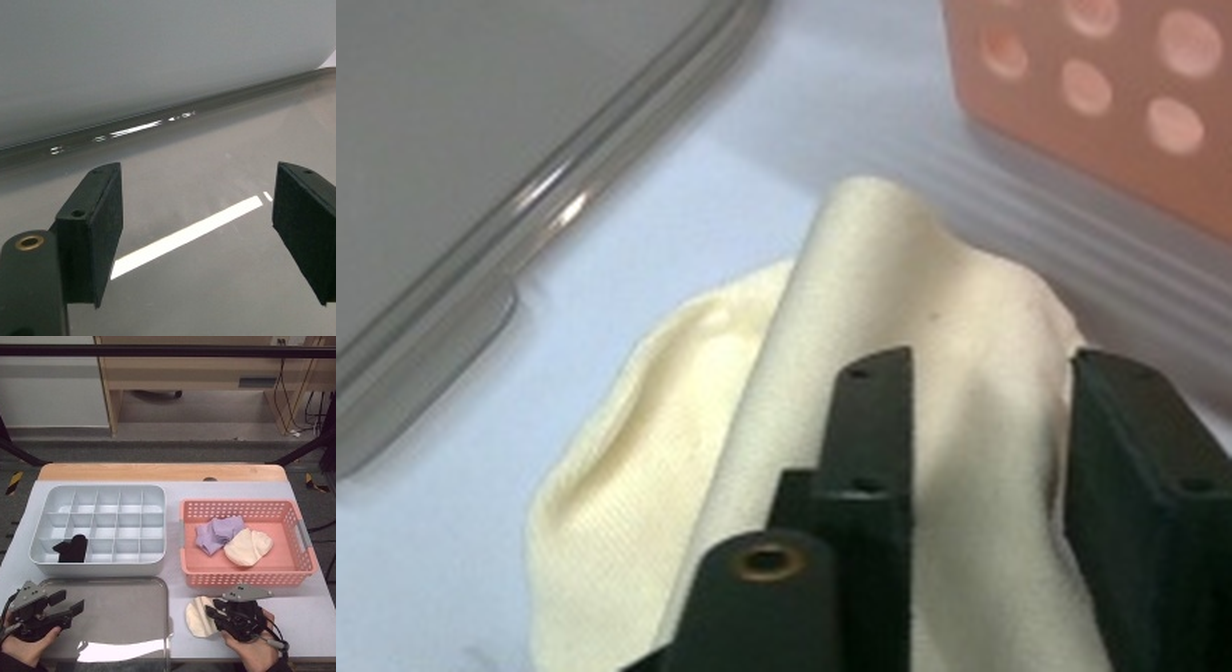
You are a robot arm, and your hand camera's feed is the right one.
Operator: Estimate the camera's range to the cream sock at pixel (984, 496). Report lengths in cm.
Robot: Depth: 9.7 centimetres.
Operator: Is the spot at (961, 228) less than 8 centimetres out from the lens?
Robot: no
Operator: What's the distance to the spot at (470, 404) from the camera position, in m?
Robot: 0.154 metres from the camera.
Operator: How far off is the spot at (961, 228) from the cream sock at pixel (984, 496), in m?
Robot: Close to 0.065 metres.
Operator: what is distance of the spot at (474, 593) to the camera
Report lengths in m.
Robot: Estimated at 0.136 metres.
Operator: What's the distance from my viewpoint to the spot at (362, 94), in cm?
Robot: Maybe 20.1 centimetres.
